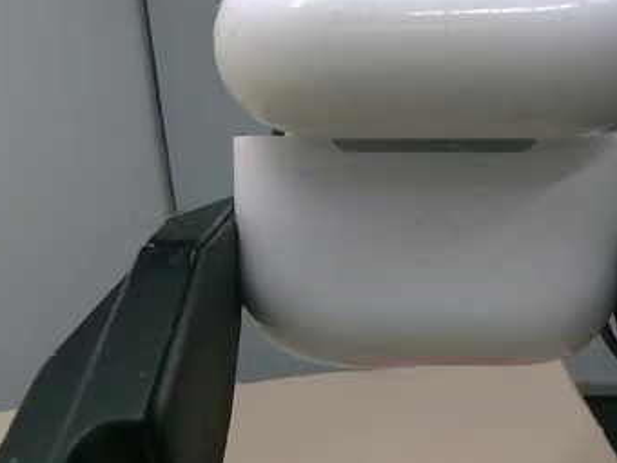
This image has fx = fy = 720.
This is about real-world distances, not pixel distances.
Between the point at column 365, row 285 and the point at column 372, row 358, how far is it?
1.0 cm
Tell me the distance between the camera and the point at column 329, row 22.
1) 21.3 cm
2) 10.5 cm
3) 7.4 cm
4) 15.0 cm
3
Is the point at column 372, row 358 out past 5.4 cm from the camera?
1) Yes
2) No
1
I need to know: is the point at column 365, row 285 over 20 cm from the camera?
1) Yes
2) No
2
